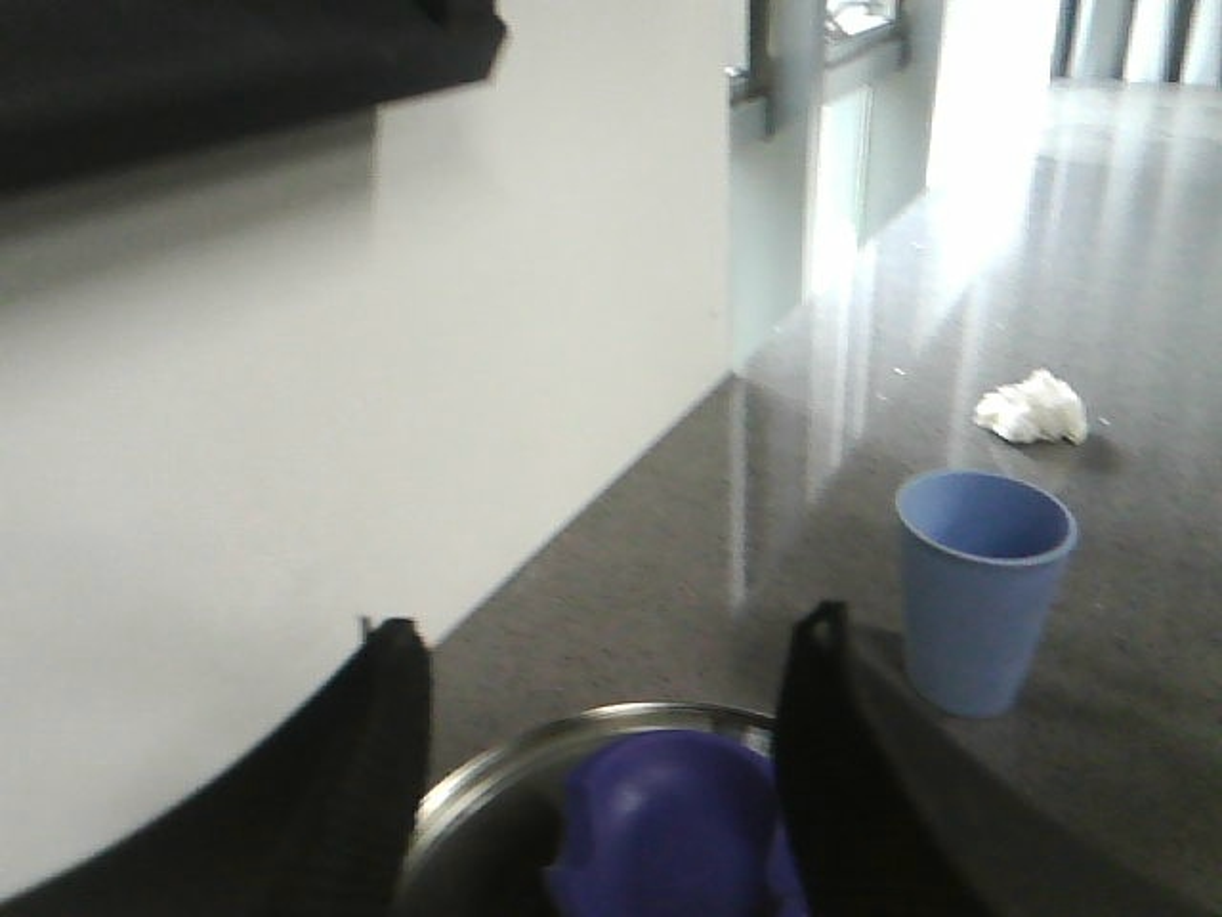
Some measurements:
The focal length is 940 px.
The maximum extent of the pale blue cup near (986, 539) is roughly 12.2 cm.
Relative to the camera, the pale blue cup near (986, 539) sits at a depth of 47.6 cm.
